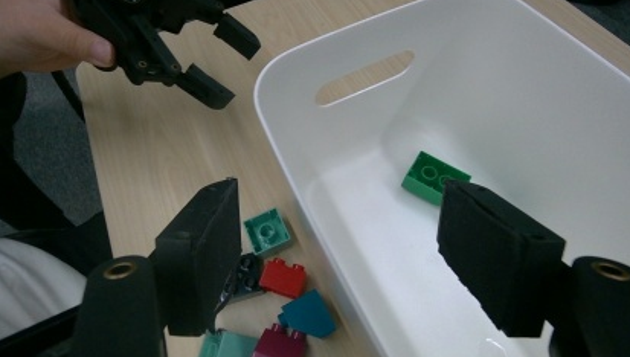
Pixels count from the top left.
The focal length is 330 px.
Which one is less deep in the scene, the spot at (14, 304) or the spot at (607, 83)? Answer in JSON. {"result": "spot at (607, 83)"}
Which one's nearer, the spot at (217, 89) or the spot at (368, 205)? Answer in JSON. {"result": "spot at (217, 89)"}
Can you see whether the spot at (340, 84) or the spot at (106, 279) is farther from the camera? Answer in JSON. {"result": "spot at (340, 84)"}
